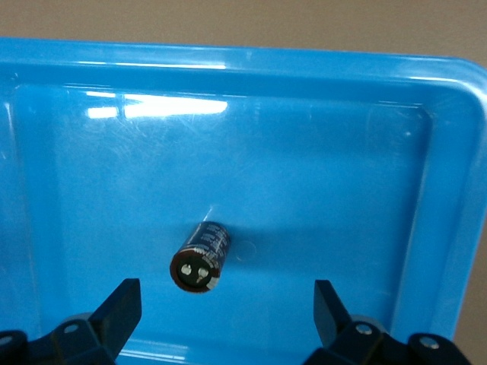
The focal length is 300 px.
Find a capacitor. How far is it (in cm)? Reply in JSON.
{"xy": [202, 258], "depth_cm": 16.8}
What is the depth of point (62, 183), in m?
0.22
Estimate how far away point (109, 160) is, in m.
0.21
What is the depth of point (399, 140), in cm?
18.9
